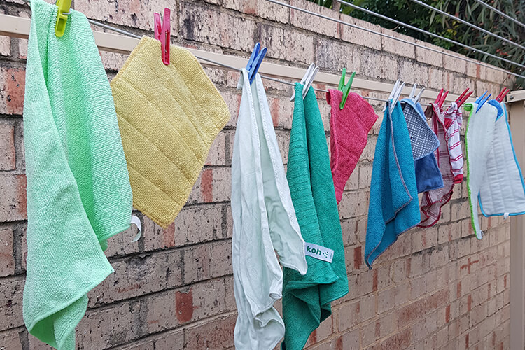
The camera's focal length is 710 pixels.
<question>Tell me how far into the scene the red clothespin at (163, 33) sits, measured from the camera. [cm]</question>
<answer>101</answer>
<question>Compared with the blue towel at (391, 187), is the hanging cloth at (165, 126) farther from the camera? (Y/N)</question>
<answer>N</answer>
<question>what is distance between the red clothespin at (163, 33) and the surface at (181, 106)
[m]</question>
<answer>0.11</answer>
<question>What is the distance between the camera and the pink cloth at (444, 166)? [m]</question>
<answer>1.54</answer>
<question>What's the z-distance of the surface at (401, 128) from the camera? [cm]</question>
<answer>135</answer>
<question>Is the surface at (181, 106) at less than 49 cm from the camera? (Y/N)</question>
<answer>N</answer>
